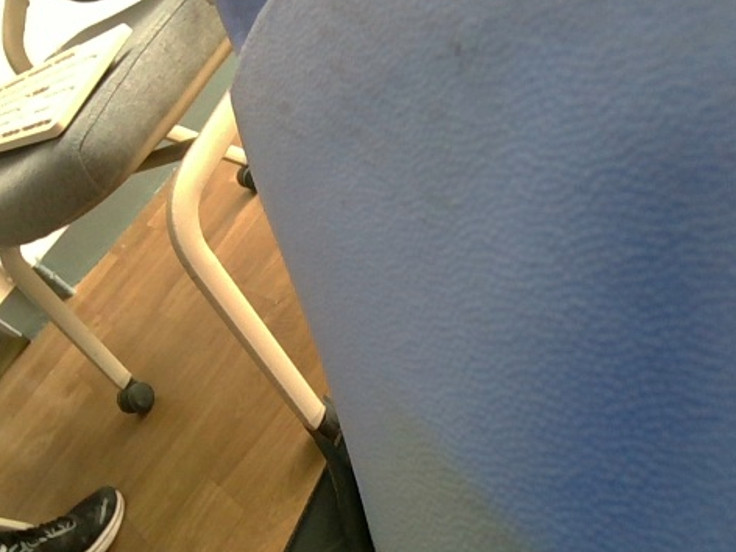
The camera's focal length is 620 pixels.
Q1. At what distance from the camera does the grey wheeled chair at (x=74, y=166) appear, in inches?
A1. About 21.5 inches from the camera.

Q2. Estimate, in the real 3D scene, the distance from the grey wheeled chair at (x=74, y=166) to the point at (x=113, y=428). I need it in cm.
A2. ~62.2 centimeters

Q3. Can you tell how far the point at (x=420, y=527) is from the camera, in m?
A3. It's roughly 0.071 meters from the lens.

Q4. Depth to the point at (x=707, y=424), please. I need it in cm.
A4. It's about 6.9 centimeters away.

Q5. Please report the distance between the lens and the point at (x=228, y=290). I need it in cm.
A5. About 62.9 centimeters.

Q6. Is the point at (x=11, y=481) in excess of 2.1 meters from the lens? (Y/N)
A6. N.

